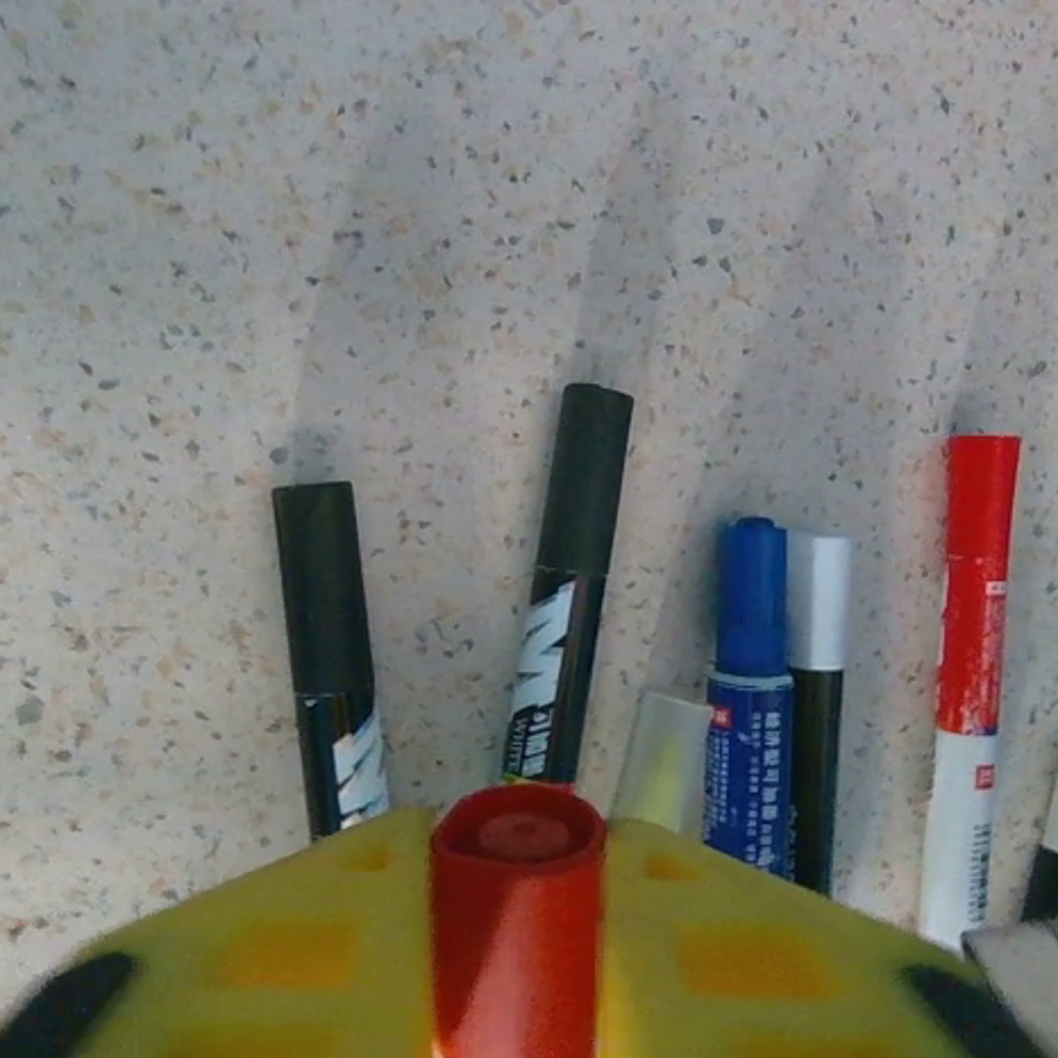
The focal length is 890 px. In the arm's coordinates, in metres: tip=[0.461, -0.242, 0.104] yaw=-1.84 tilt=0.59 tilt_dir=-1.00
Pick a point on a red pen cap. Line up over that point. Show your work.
Red pen cap: pixel (981, 459)
Where the gripper would land: (516, 868)
Error right in the picture ≈ 0.158 m
Error up in the picture ≈ 0.050 m
Picture right, in the arm's axes = (cos(yaw), sin(yaw)) = (cos(-1.84), sin(-1.84)) = (-0.266, -0.964)
Picture up, in the arm's axes = (-sin(yaw), cos(yaw)) = (0.964, -0.266)
Move = error right × picture right + error up × picture up = 0.158 × (-0.266, -0.964) + 0.050 × (0.964, -0.266) = (0.006, -0.166) m
Goal = tip + move = (0.461, -0.242) + (0.006, -0.166) = (0.467, -0.408) m
Distance to move = √(0.006² + (-0.166)²) = 0.166 m
Lined up already (within 0.02 m)? 0.166 ≥ 0.02, so no
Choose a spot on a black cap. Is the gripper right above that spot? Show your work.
Black cap: pixel (591, 437)
Where the gripper would land: (516, 868)
Error right in the picture ≈ 0.049 m
Error up in the picture ≈ 0.052 m
Picture right, in the arm's axes = (cos(yaw), sin(yaw)) = (cos(-1.84), sin(-1.84)) = (-0.266, -0.964)
Picture up, in the arm's axes = (-sin(yaw), cos(yaw)) = (0.964, -0.266)
Move = error right × picture right + error up × picture up = 0.049 × (-0.266, -0.964) + 0.052 × (0.964, -0.266) = (0.037, -0.061) m
Goal = tip + move = (0.461, -0.242) + (0.037, -0.061) = (0.498, -0.303) m
Distance to move = √(0.037² + (-0.061)²) = 0.071 m
Lined up (within 0.02 m)? 0.071 ≥ 0.02, so no
